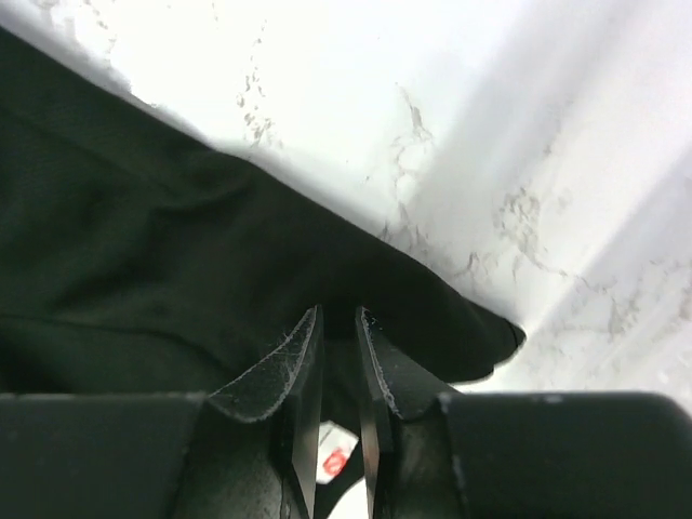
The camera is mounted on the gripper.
Looking at this photo, what's the depth of the black cloth @ x=163, y=239? Round it.
15cm
Looking at this photo, what's the depth of the label @ x=336, y=466? Round it.
20cm
Looking at this photo, what's the depth of the spot at pixel x=381, y=182? Round it.
15cm
Looking at this photo, what's the depth of the spot at pixel x=600, y=305? Round it.
17cm
Looking at this photo, what's the depth of the spot at pixel x=217, y=141? Round it.
15cm
Looking at this photo, what's the depth of the spot at pixel x=555, y=370? Round it.
19cm
How far into the scene is the spot at pixel x=477, y=311, counting from the camera? Round it.
17cm
